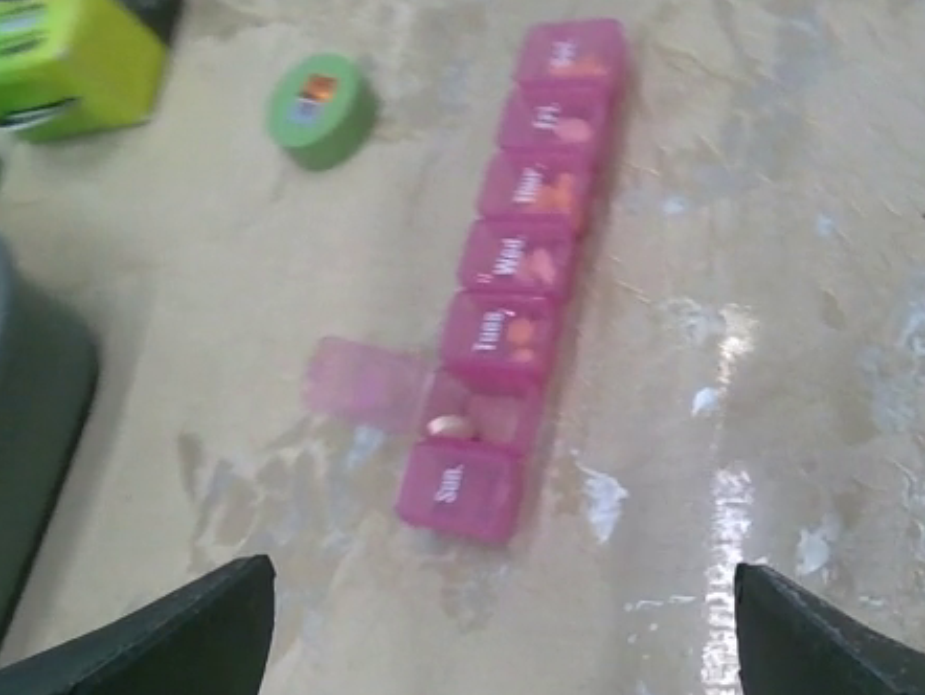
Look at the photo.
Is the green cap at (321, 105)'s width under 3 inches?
Yes
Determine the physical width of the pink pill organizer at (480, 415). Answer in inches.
1.7 inches, roughly.
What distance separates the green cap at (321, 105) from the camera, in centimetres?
The green cap at (321, 105) sits about 35.7 centimetres away.
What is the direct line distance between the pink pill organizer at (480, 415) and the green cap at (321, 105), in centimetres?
Approximately 17.1 centimetres.
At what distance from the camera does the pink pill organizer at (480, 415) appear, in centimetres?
29.2 centimetres, roughly.
